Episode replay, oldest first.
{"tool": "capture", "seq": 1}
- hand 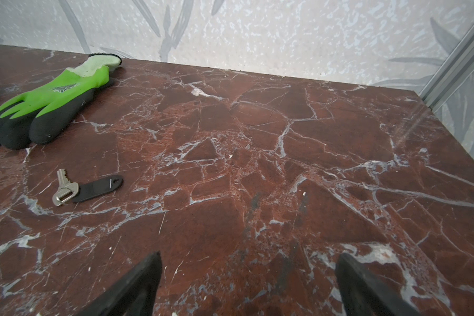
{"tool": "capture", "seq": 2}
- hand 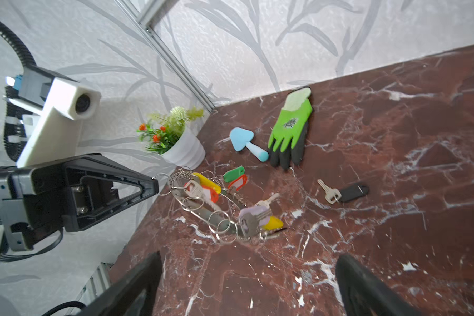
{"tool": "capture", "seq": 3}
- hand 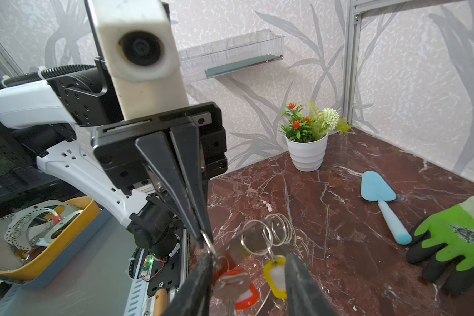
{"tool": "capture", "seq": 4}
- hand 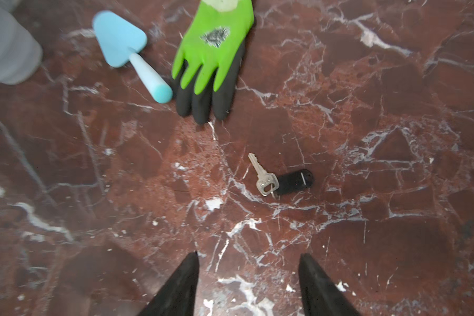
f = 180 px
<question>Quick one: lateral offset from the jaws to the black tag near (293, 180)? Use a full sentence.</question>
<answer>The TCP must translate sideways to align with the black tag near (293, 180), by 0.059 meters right.</answer>
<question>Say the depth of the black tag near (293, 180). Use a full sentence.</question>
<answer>The black tag near (293, 180) is at a depth of 0.211 meters.</answer>
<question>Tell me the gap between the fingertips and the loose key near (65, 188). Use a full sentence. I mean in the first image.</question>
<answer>From the end effector fingertips to the loose key near (65, 188) it is 0.224 meters.</answer>
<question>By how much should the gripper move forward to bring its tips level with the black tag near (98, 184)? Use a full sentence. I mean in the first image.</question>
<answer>The remaining forward travel before the fingers are even with the black tag near (98, 184) is 0.109 meters.</answer>
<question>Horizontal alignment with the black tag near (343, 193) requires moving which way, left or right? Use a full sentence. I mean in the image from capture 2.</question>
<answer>Aligning the TCP with the black tag near (343, 193) requires a shift to the right.</answer>
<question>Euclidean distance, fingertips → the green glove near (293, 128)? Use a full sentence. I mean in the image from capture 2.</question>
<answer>The straight-line distance between the gripper tips and the green glove near (293, 128) is 0.381 meters.</answer>
